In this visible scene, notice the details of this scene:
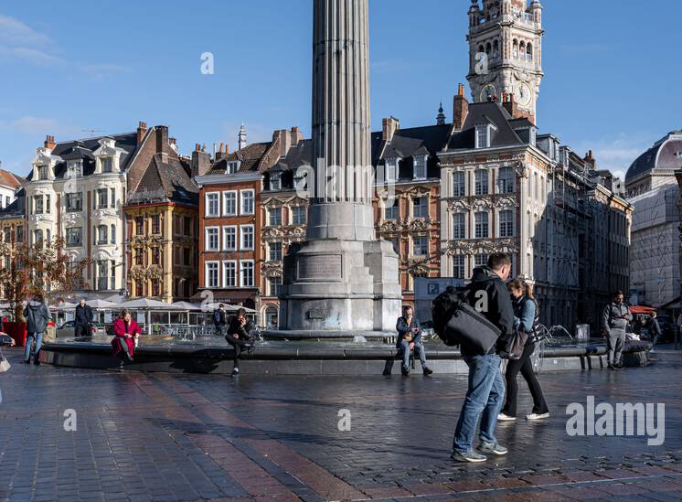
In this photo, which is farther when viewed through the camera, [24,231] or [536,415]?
[24,231]

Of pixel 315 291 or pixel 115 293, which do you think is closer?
pixel 315 291

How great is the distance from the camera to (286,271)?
21.2 metres

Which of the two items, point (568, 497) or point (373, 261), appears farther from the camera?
point (373, 261)

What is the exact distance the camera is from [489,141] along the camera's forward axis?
5975cm

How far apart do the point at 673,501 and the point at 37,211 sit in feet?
243

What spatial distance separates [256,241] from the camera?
67.7 metres

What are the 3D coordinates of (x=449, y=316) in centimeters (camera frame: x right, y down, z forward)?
(95, 57, 819)

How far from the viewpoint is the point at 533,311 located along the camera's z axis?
431 inches

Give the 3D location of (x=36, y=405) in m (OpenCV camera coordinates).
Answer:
(-4.30, 2.18, 13.28)

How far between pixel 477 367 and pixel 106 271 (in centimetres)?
6692

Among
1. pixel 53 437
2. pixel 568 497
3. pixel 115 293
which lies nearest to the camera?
pixel 568 497

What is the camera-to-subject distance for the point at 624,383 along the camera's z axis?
17563 millimetres

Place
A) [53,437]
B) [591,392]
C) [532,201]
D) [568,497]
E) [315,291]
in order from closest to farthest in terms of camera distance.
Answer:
[568,497], [53,437], [591,392], [315,291], [532,201]

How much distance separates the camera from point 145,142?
74.2 meters

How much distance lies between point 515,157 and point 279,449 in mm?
51404

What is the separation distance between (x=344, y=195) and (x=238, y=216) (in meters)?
48.2

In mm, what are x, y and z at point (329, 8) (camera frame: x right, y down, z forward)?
(-261, -5527, 21188)

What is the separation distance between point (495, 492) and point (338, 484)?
122 centimetres

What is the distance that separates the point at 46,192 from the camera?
247 ft

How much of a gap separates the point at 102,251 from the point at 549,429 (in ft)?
214

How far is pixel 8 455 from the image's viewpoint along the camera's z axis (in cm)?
877

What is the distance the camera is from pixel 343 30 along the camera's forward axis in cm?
2109
